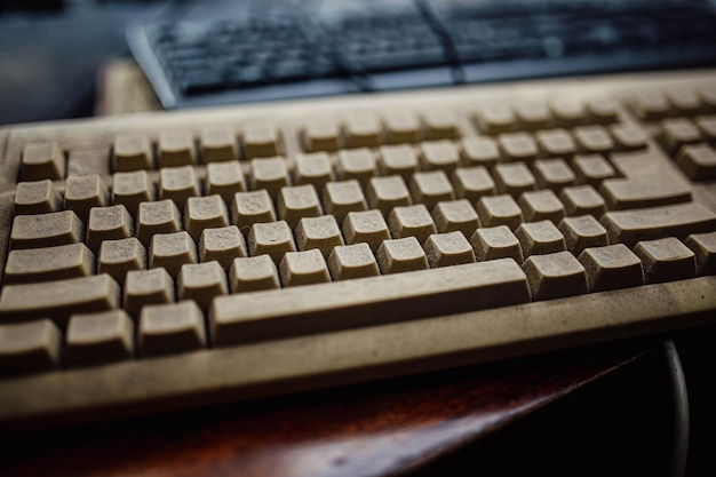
* **the keyboard key at pixel (367, 303) longest visible dimension:** 0.113m
